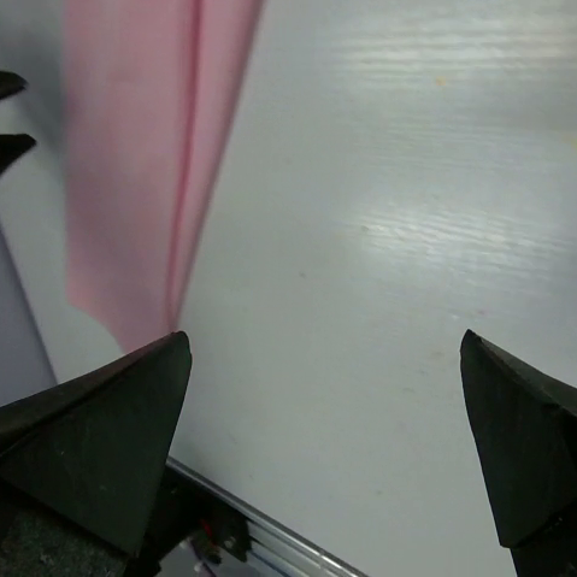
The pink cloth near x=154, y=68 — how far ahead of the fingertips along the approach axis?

around 25.1cm

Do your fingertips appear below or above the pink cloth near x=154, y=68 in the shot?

below

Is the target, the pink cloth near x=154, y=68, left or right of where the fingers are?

left

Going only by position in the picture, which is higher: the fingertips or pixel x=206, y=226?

pixel x=206, y=226

